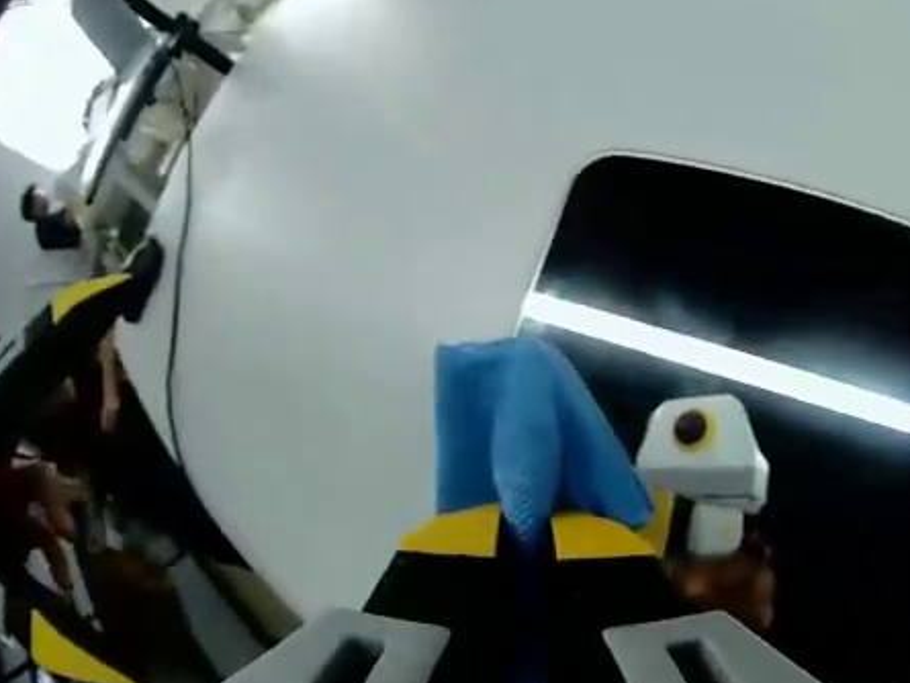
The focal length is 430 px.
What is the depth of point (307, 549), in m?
0.174
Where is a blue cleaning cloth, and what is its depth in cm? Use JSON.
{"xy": [530, 446], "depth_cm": 11.1}
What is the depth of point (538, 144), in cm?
17.6
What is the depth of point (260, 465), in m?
0.201
